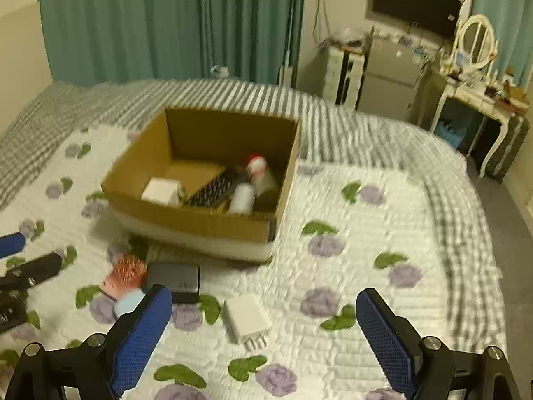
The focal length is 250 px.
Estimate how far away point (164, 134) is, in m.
0.385
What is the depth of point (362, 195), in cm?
38.9
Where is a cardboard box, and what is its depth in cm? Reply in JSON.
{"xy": [199, 222], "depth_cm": 26.1}
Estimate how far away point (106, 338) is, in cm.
6.9
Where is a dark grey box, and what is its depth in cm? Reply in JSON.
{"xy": [177, 279], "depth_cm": 28.2}
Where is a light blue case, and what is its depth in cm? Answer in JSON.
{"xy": [127, 304], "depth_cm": 25.3}
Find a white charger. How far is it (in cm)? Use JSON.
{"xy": [247, 321], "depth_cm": 26.2}
